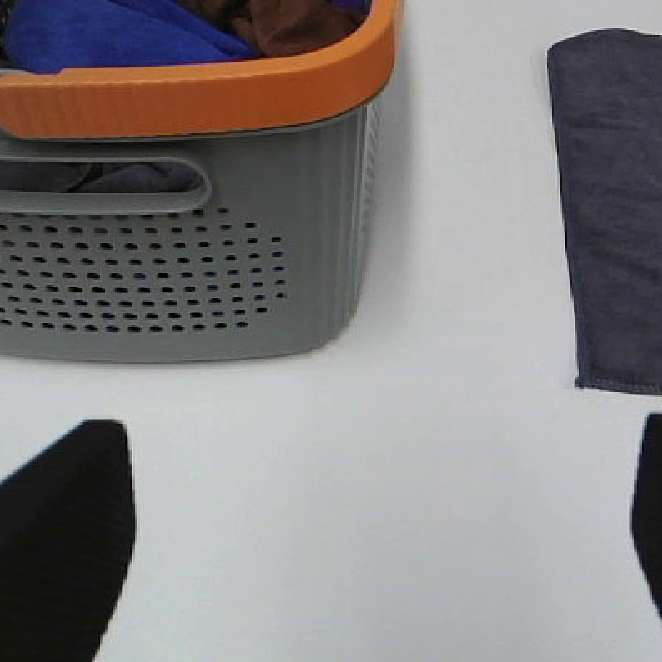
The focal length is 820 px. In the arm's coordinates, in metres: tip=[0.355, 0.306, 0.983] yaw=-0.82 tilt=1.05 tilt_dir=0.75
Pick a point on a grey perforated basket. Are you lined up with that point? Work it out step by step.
Grey perforated basket: pixel (242, 265)
Going straight down, the gripper lands: below the image
Gap right in the image ≈ -0.059 m
Gap up in the image ≈ 0.179 m
Image right, in the arm's axes = (cos(yaw), sin(yaw)) = (cos(-0.82), sin(-0.82)) = (0.682, -0.731)
Image up, in the arm's axes = (-sin(yaw), cos(yaw)) = (0.731, 0.682)
Move = gap right × image right + gap up × image up = -0.059 × (0.682, -0.731) + 0.179 × (0.731, 0.682) = (0.091, 0.165) m
Target = tip + move = (0.355, 0.306) + (0.091, 0.165) = (0.446, 0.471) m
Distance to move = √(0.091² + 0.165²) = 0.188 m
Lined up (within 0.02 m)? 0.188 ≥ 0.02, so no
